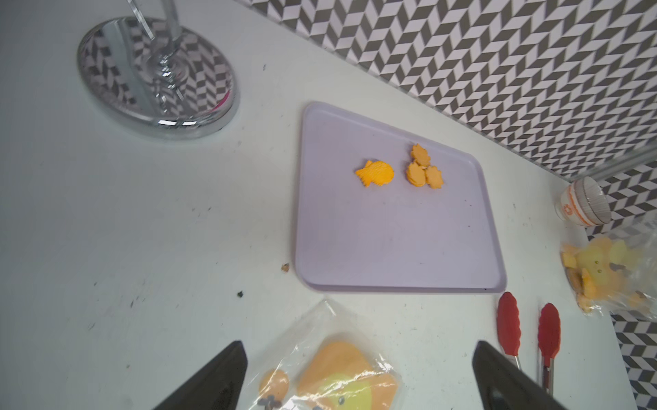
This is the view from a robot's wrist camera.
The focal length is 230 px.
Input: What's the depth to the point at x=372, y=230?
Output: Roughly 0.344 m from the viewpoint.
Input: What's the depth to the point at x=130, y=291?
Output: Roughly 0.210 m from the viewpoint.
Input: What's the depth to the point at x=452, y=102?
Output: Roughly 0.524 m from the viewpoint.
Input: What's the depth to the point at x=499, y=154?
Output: Roughly 0.570 m from the viewpoint.
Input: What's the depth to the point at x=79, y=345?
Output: Roughly 0.188 m from the viewpoint.
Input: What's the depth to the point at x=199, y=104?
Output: Roughly 0.281 m from the viewpoint.
